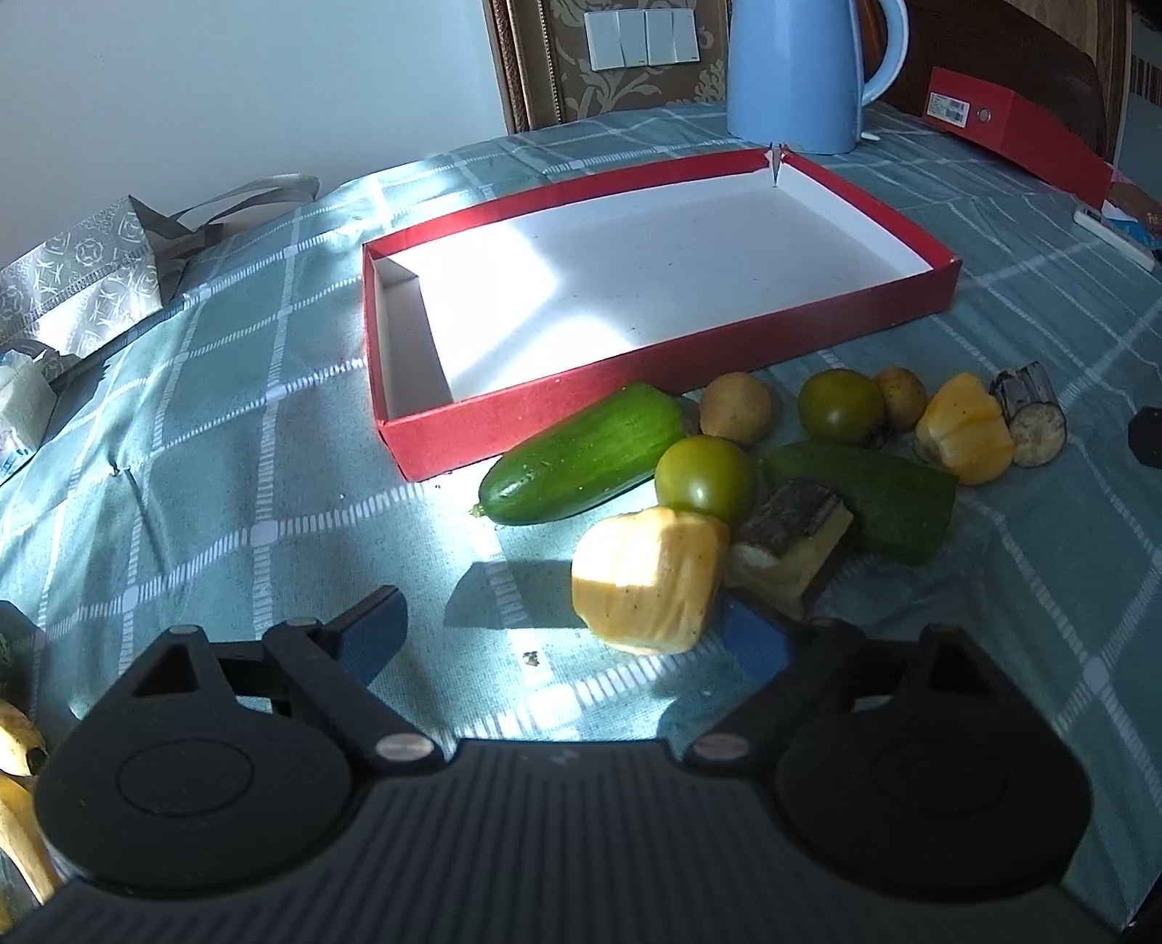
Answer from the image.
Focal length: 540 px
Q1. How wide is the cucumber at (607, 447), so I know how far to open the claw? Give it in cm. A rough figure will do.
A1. about 3 cm

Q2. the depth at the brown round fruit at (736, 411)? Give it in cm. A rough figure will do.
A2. about 19 cm

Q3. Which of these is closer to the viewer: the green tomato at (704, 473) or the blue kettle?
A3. the green tomato

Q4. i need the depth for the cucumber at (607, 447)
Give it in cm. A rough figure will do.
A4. about 18 cm

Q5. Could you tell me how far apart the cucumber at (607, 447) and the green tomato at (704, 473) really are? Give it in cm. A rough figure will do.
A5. about 3 cm

